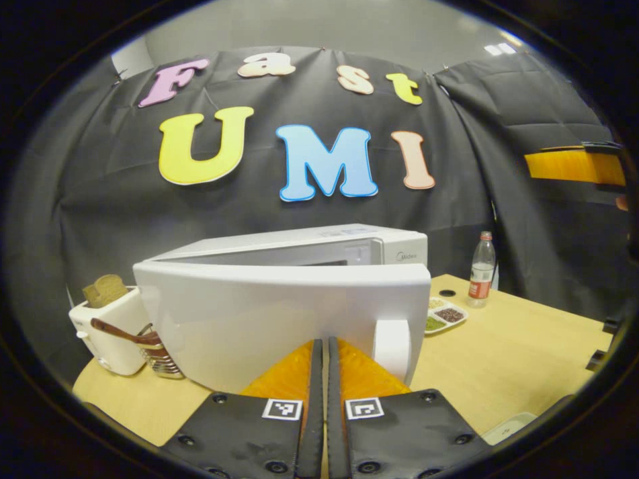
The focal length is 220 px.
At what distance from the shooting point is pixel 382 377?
0.086m

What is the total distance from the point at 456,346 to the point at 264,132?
90.7cm

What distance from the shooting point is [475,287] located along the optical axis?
464 mm

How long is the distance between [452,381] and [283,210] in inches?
27.32

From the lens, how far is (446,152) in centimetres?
87.6

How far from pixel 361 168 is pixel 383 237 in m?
0.554

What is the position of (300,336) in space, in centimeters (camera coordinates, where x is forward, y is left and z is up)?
(15.1, 1.5, -8.5)

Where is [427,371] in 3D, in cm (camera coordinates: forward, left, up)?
(28.5, -19.7, -27.5)

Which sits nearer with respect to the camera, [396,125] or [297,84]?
[297,84]

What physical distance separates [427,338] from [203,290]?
0.464 metres

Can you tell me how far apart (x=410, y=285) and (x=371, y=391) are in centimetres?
7.9

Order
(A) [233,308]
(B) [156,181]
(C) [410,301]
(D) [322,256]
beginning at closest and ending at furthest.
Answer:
(C) [410,301] → (A) [233,308] → (D) [322,256] → (B) [156,181]

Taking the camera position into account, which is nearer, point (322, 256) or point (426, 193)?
point (322, 256)

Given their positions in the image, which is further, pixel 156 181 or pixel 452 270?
pixel 452 270

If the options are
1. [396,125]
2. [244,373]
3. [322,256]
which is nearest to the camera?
[244,373]

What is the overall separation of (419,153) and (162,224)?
1074 millimetres

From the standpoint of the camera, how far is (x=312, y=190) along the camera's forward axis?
0.714 meters

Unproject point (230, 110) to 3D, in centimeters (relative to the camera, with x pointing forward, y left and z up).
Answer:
(61.8, 33.4, 54.9)

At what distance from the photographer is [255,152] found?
2.149 ft

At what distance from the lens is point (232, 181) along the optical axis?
63.5cm

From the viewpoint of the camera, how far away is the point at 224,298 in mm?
163

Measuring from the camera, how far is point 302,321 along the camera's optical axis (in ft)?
0.484

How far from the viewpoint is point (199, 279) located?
0.540ft
